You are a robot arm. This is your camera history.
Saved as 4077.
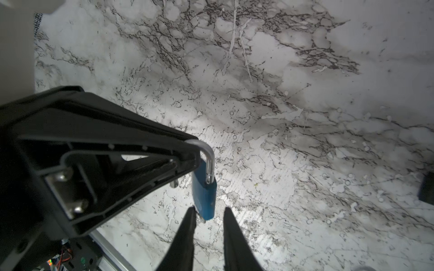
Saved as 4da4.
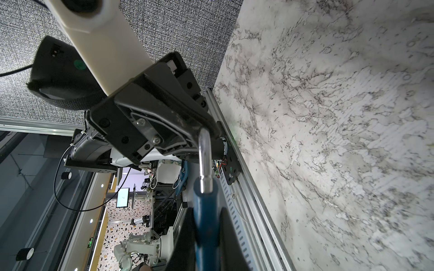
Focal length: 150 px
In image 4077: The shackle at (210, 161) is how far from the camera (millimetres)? 99mm.
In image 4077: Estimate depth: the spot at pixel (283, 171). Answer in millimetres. 188mm.
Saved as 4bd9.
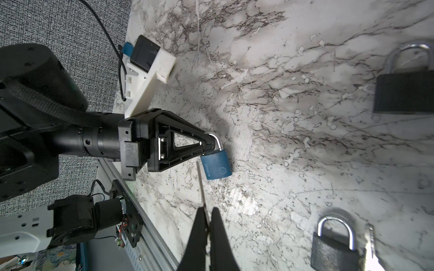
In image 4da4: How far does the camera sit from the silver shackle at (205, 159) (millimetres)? 75mm.
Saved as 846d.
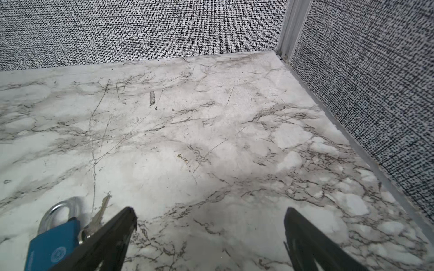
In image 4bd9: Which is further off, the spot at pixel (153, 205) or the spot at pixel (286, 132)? The spot at pixel (153, 205).
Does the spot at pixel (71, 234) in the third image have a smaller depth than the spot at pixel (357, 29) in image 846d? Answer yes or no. No.
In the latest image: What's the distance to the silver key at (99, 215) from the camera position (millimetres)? 160mm.
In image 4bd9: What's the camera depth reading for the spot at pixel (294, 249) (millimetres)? 158mm.
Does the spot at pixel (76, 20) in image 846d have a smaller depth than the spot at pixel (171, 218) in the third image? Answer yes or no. No.
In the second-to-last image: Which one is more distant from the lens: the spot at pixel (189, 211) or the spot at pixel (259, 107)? The spot at pixel (189, 211).
